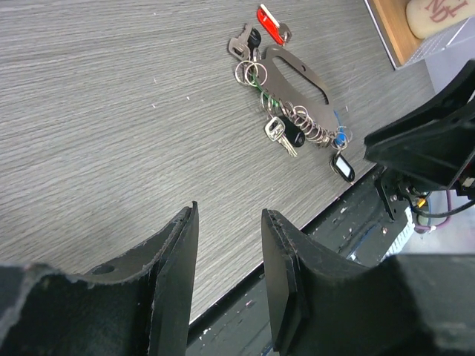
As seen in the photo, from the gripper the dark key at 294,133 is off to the right.
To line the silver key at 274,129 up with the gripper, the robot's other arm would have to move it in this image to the left.
